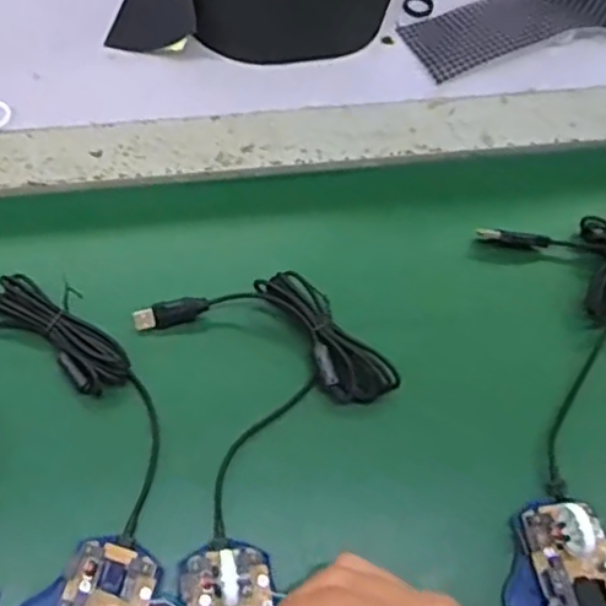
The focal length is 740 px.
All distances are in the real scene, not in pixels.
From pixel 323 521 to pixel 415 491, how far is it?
0.185ft

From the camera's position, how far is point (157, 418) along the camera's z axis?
439 mm

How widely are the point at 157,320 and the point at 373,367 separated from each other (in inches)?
5.31

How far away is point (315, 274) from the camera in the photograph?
501mm

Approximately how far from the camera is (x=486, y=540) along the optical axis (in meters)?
0.44

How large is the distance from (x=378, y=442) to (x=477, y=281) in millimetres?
137

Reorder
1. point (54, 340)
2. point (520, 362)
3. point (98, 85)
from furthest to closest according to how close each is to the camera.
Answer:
point (98, 85) > point (520, 362) > point (54, 340)

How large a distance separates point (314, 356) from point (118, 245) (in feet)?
0.49

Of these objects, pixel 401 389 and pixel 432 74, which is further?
pixel 432 74

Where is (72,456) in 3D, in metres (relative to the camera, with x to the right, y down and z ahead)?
(-0.133, 0.088, 0.422)

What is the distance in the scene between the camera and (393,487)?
449 mm

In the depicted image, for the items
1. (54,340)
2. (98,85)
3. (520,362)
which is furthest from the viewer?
(98,85)

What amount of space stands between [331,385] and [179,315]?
10.2cm

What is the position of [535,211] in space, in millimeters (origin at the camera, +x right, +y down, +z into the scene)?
(164, -67, 550)

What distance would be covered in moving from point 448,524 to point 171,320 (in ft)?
0.65

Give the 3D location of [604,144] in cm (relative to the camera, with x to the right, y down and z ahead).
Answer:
(22.8, -12.3, 59.1)

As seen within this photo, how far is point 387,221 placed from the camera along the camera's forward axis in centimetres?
52.9

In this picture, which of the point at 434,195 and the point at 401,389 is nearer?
the point at 401,389

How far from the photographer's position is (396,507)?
17.56 inches

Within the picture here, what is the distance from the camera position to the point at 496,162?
1.853ft

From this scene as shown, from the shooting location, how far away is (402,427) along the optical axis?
461mm

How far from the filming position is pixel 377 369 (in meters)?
0.46
